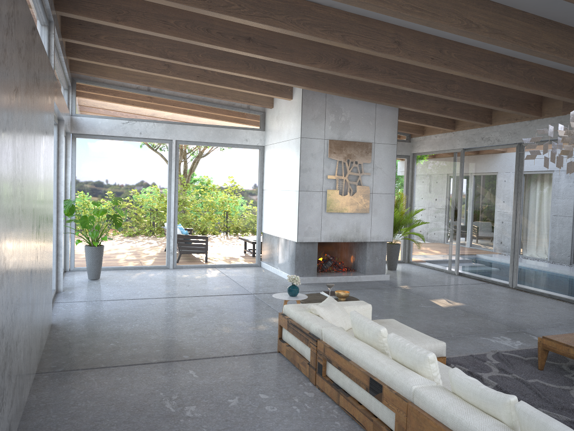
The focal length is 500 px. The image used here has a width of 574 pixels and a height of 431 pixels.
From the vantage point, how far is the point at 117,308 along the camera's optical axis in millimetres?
6865

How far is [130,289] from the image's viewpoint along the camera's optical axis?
816cm

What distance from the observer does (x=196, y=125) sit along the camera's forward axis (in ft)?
34.2

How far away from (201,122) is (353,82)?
138 inches

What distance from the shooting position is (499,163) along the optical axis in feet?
32.2

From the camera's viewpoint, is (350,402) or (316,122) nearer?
(350,402)

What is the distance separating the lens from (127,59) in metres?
8.35

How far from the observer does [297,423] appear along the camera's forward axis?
3.65 m

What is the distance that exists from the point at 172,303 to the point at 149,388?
3125 millimetres

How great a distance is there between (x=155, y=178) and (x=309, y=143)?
338 cm

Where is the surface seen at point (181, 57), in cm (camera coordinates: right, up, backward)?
(-162, 241, -760)

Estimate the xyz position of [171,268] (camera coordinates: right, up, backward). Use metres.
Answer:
(-2.42, -1.11, -10.41)

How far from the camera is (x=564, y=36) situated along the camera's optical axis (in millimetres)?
5672

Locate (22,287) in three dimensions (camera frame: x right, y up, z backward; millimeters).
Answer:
(-1908, -516, -3590)

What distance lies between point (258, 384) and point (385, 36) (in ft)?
14.4

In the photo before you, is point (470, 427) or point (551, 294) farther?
point (551, 294)

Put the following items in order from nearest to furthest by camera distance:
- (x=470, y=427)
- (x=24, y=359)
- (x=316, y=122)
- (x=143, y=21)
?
(x=470, y=427), (x=24, y=359), (x=143, y=21), (x=316, y=122)

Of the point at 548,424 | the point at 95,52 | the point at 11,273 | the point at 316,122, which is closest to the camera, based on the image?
the point at 548,424

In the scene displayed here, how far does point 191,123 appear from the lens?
1040 cm

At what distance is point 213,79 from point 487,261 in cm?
646

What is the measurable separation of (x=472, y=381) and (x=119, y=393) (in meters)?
2.78

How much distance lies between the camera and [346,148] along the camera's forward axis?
933 cm

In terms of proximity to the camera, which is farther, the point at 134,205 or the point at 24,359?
the point at 134,205
